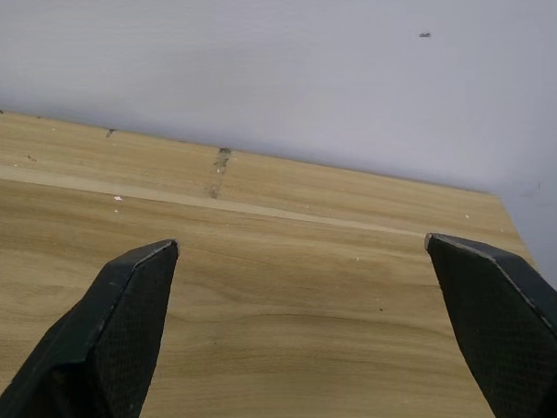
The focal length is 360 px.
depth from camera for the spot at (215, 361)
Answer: 14.1cm
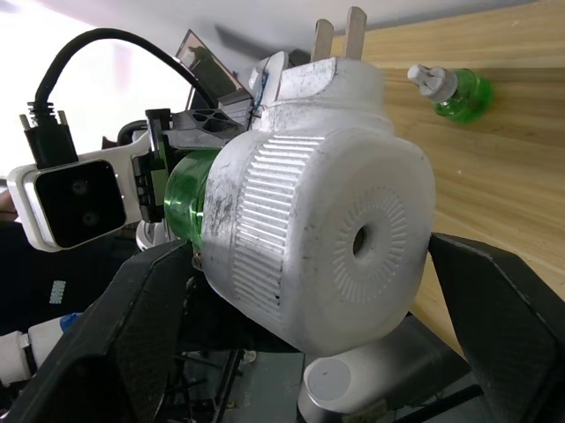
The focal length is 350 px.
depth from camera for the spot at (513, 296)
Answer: 6.5cm
